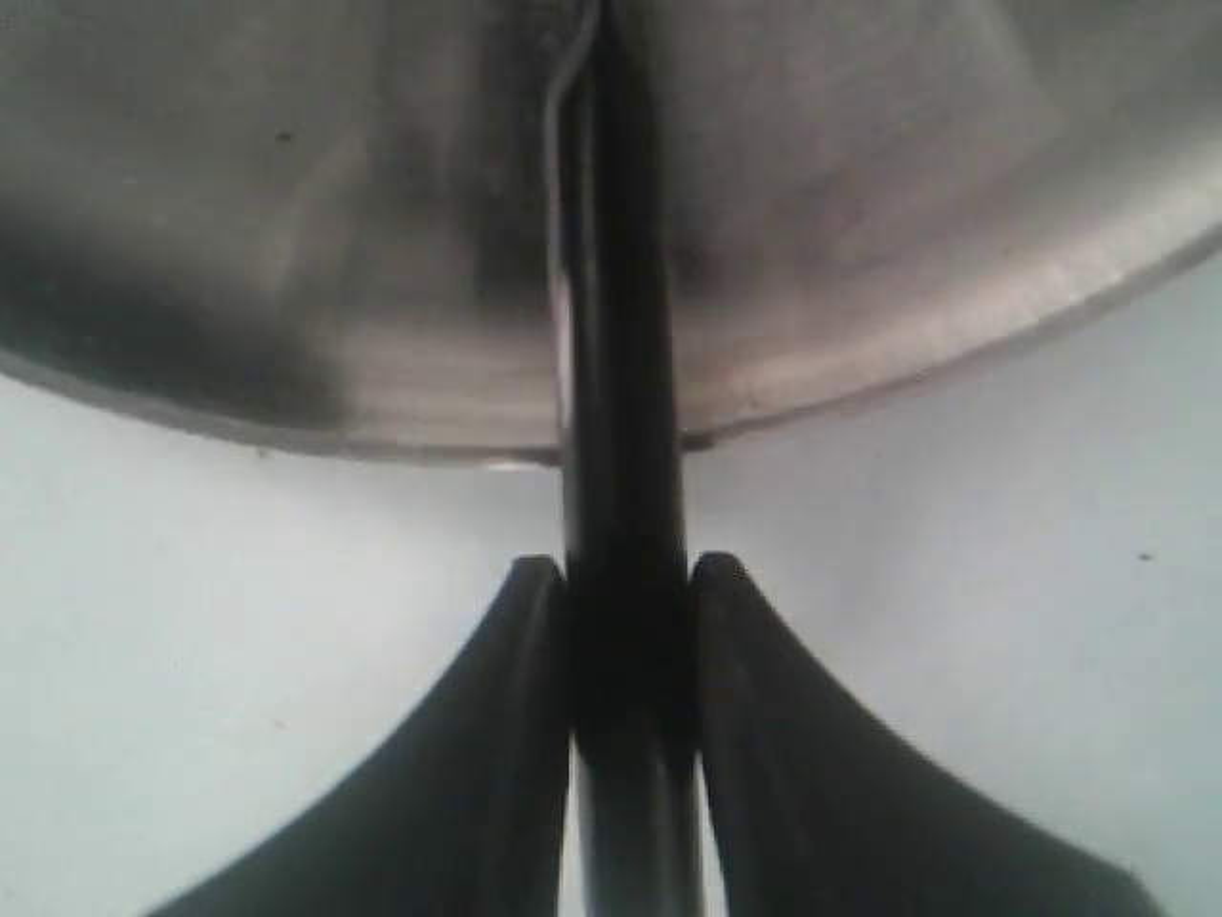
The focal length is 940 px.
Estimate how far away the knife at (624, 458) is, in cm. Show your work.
Actual span ≈ 1.4 cm
Edges: (562, 462), (680, 456)
Span in pixels = √((680 − 562)² + (462 − 456)²) = 118 px
Depth = focal length × actual span ÷ span in pixels = 940 × 1.4 ÷ 118 = 11.2 cm
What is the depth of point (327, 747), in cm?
16.2
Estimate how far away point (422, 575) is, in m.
0.147
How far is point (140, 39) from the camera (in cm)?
10.9
